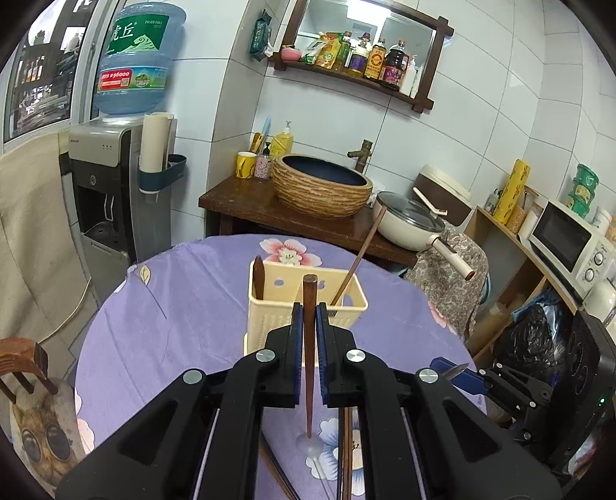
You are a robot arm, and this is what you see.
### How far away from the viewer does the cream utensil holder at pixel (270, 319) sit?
26.2 centimetres.

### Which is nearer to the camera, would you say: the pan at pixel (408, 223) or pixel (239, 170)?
The pan at pixel (408, 223).

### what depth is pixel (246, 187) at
89.8 centimetres.

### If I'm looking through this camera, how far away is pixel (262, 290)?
31.0 centimetres.

